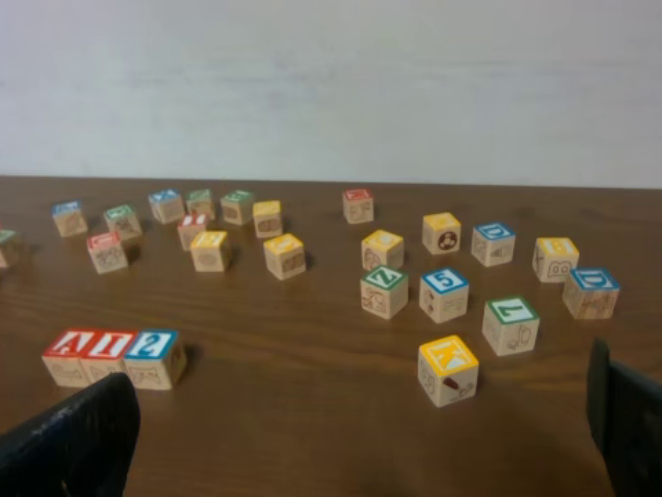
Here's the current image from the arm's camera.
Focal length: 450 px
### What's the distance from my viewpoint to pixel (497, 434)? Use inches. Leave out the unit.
10.8

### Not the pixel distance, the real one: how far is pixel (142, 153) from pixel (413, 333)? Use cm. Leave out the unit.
52.1

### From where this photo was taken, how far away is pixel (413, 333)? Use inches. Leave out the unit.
14.2

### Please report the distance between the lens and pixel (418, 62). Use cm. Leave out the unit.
53.9

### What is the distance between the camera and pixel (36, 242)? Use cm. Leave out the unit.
54.7

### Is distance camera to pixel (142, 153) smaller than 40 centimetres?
No

